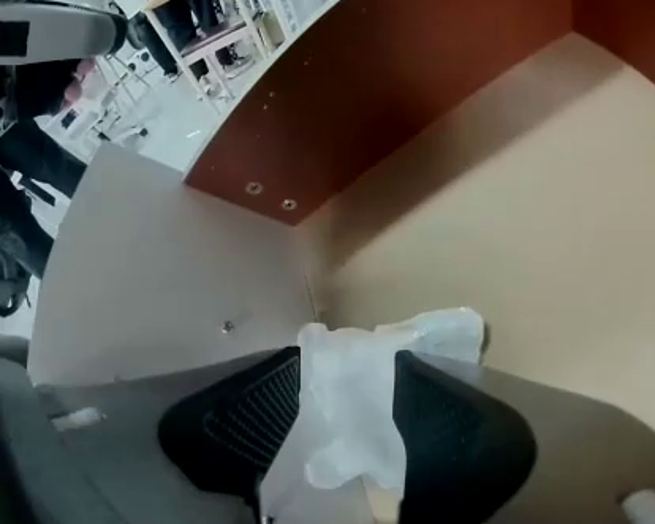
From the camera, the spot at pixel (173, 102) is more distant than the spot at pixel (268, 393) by 141 centimetres.
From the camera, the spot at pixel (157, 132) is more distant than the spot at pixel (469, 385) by 127 centimetres.
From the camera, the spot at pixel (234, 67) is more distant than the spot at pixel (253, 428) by 123 centimetres.
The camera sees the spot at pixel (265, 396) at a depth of 8 centimetres.
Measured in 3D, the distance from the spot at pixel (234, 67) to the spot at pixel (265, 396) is 195 centimetres.
